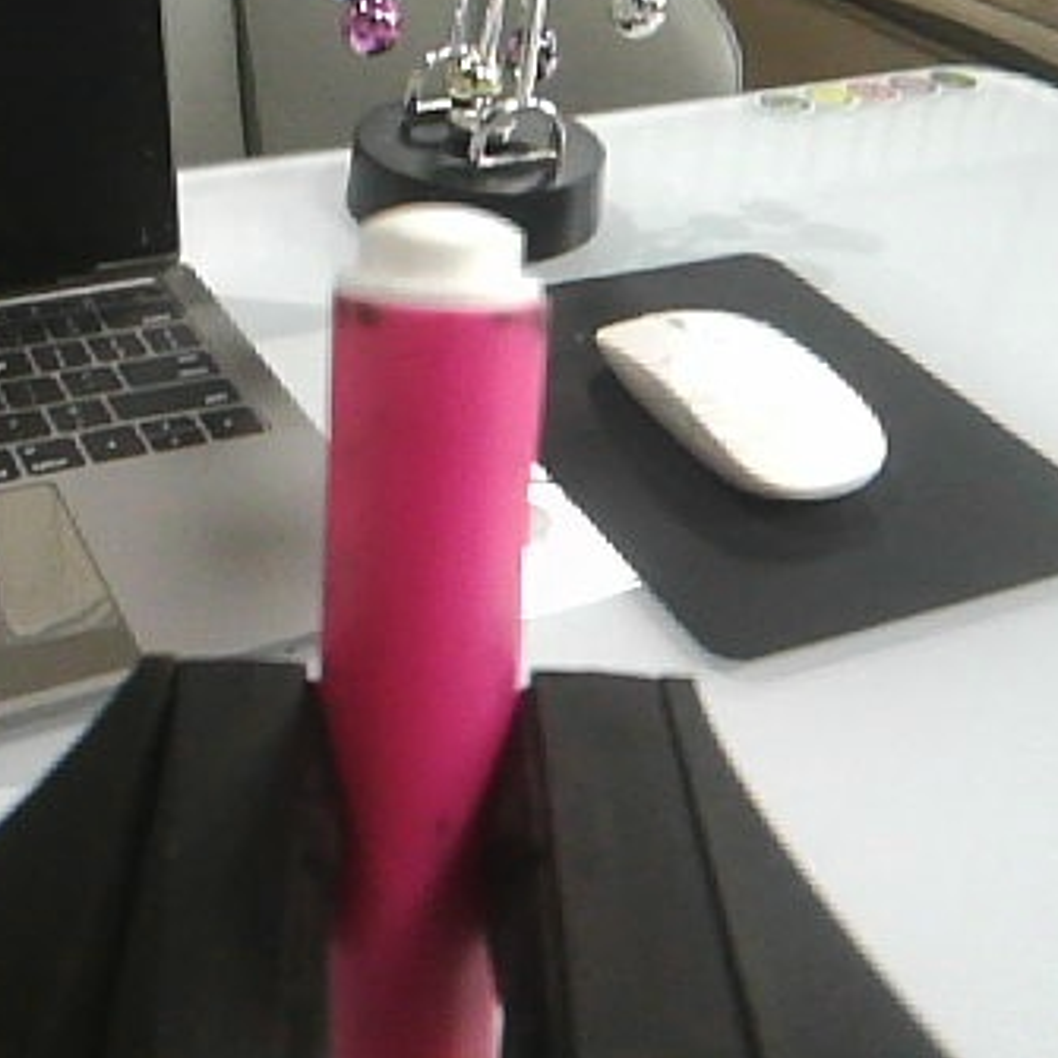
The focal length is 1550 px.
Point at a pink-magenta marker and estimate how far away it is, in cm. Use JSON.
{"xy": [443, 307], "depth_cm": 9.7}
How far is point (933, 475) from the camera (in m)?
0.50
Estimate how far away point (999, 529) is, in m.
0.48
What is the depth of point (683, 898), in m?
0.09
